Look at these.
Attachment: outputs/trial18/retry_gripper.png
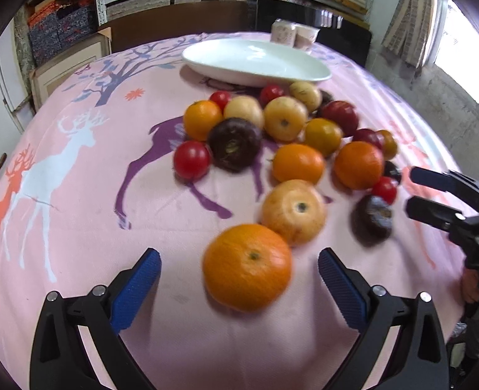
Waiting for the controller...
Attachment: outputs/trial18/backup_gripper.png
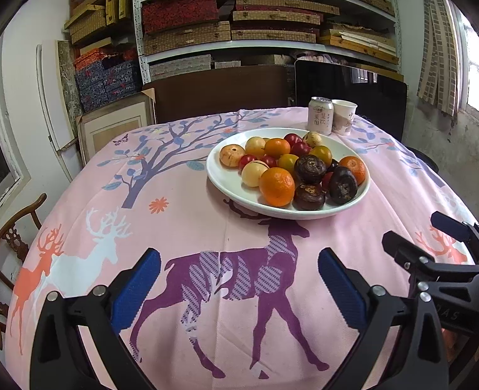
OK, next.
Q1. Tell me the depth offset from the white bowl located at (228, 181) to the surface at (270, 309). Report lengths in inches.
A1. about -5.4 inches

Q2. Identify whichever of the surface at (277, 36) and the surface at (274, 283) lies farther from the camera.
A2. the surface at (277, 36)

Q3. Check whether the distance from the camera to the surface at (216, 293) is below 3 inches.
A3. no

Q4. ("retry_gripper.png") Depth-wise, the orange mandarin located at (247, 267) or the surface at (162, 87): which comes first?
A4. the orange mandarin located at (247, 267)

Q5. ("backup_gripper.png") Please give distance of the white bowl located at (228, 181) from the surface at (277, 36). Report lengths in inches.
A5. about 44.0 inches

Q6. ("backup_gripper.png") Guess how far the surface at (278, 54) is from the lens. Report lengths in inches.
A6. about 40.3 inches

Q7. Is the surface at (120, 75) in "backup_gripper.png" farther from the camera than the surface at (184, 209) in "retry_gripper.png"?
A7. yes

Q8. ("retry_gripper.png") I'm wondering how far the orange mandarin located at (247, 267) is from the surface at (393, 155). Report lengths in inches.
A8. about 8.4 inches

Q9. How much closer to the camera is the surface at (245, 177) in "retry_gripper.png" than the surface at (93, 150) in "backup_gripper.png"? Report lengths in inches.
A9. 35.1 inches

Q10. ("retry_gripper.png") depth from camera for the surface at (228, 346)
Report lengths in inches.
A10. about 3.4 inches

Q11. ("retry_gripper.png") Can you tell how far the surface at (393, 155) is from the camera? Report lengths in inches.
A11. about 6.7 inches

